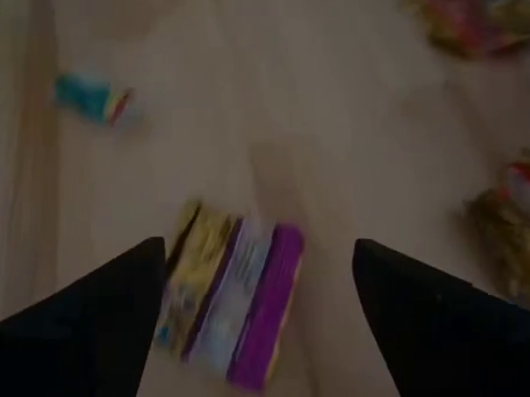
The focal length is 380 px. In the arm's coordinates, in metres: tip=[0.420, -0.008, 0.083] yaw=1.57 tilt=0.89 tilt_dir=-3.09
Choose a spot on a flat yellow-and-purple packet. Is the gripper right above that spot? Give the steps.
Flat yellow-and-purple packet: at (233, 298)
Spot straight below the gripper: (264, 317)
Offset right in the picture ≈ -0.015 m
Offset up in the picture ≈ 0.009 m
Picture right, in the arm's axes = (cos(yaw), sin(yaw)) = (cos(1.57), sin(1.57)) = (0.001, 1.000)
Picture up, in the arm's axes = (-sin(yaw), cos(yaw)) = (-1.000, 0.001)
Move = offset right * picture right + offset up * picture up = -0.015 * (0.001, 1.000) + 0.009 * (-1.000, 0.001) = (-0.009, -0.015) m
New position = tip + move = (0.420, -0.008) + (-0.009, -0.015) = (0.411, -0.023) m
Length of the move = sqrt((-0.009)^2 + (-0.015)^2) = 0.017 m
Lined up (within 0.02 m)? 0.017 < 0.02, so yes
